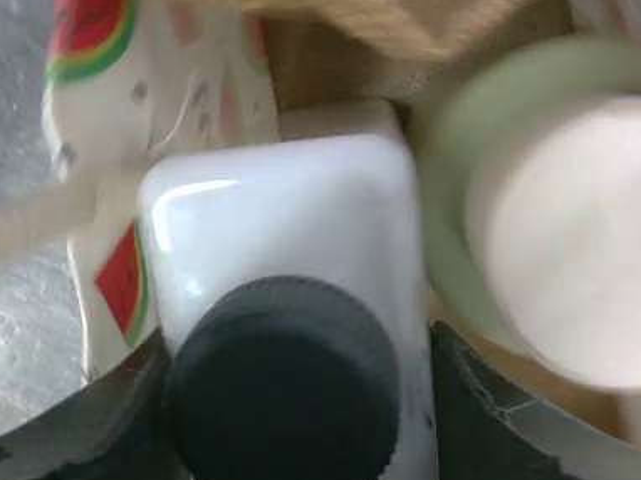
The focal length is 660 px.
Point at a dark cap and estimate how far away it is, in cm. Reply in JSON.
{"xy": [282, 385], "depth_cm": 9.3}
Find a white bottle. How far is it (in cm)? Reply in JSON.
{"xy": [286, 247], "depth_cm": 10.8}
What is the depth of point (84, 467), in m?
0.070
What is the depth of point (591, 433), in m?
0.083
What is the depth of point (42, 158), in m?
0.281
